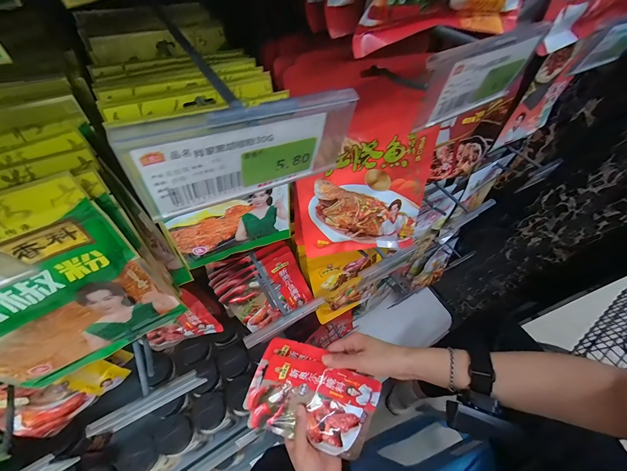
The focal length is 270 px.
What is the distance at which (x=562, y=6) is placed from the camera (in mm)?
226

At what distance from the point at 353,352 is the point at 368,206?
0.715 ft

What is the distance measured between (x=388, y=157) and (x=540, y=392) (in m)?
0.32

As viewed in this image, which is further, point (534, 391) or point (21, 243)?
point (534, 391)

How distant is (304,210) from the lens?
1.112ft

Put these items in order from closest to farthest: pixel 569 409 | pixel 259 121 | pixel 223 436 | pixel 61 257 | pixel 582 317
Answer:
pixel 259 121
pixel 61 257
pixel 569 409
pixel 223 436
pixel 582 317

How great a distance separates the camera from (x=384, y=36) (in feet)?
0.60

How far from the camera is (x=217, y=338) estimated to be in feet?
1.79

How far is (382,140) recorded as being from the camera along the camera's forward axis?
0.29 metres

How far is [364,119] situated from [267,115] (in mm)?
182

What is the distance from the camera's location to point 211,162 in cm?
11.5

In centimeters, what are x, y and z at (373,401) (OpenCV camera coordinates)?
(9.1, 25.2, 40.9)

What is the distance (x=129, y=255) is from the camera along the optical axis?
209mm

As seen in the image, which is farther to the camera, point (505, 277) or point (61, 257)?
point (505, 277)

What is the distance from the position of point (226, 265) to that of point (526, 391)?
415 mm

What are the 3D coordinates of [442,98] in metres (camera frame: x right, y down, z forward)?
(0.080, -0.085, 0.168)

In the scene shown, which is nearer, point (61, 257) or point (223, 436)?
point (61, 257)

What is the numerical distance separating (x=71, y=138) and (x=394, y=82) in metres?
0.24

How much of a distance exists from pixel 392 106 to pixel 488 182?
19.37 inches

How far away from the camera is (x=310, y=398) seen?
40.7 centimetres

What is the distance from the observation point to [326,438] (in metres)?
0.40

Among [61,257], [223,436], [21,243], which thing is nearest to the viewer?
[21,243]

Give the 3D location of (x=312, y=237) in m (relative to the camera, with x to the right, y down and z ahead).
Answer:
(-0.001, 0.003, 0.368)
